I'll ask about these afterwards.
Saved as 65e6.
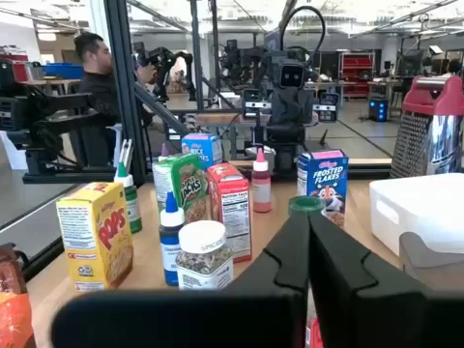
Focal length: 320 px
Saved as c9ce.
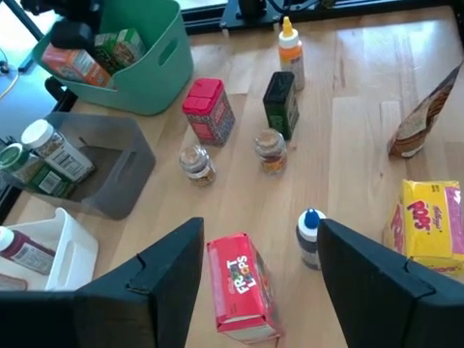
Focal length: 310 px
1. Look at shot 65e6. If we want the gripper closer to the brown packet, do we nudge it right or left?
left
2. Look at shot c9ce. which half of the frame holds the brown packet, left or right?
right
